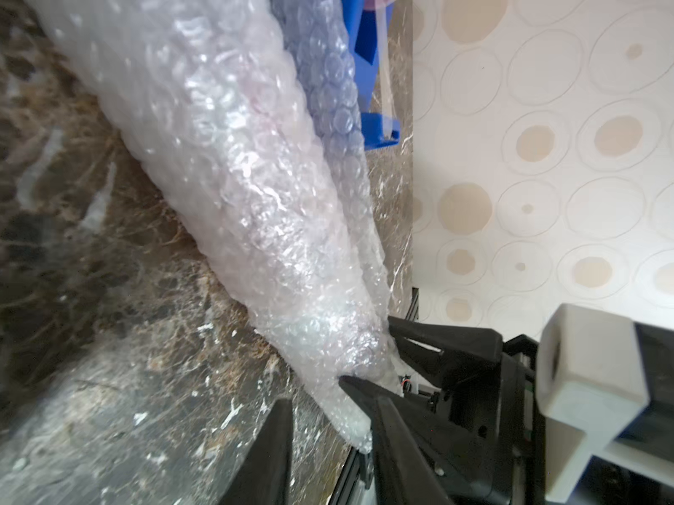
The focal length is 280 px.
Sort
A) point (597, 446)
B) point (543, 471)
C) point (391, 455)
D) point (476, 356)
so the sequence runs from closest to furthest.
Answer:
point (391, 455), point (597, 446), point (543, 471), point (476, 356)

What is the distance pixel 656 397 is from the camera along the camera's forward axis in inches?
3.24

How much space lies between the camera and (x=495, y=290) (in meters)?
0.627

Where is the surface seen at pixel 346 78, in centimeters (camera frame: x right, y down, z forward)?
(0.4, -6.6, 11.5)

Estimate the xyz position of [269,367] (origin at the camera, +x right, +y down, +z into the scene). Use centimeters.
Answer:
(-4.3, 6.9, 18.1)

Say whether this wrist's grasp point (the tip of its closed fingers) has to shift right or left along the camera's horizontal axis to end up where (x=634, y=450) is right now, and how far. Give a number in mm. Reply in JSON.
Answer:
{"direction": "right", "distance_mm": 99}

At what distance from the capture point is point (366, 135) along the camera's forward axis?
14.8 cm

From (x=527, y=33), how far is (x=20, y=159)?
665mm

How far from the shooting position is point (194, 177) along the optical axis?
0.270 feet

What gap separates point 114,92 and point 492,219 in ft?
2.100

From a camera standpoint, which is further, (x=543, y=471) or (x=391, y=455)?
(x=543, y=471)

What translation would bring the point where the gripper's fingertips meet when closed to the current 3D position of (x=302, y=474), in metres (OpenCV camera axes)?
(-0.026, 0.119, 0.134)

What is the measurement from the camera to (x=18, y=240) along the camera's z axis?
0.248 ft

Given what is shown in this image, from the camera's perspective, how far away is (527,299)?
0.604m

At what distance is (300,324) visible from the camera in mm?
127

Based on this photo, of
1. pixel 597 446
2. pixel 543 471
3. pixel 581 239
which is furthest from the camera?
pixel 581 239

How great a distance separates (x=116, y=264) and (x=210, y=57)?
73 millimetres

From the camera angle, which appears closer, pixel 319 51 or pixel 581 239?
pixel 319 51

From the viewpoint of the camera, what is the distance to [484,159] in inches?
22.23

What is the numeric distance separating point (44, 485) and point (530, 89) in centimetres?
68.9

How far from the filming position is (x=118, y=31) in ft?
0.207

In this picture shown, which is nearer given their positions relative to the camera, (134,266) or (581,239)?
(134,266)

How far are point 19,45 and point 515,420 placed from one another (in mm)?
234

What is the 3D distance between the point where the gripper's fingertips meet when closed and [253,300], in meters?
0.050

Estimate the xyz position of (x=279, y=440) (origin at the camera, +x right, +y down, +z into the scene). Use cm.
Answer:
(-1.5, 4.6, 7.4)

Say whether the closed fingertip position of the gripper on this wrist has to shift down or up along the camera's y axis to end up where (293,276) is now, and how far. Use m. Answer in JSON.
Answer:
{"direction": "up", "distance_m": 0.041}

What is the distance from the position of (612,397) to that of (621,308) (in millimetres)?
642
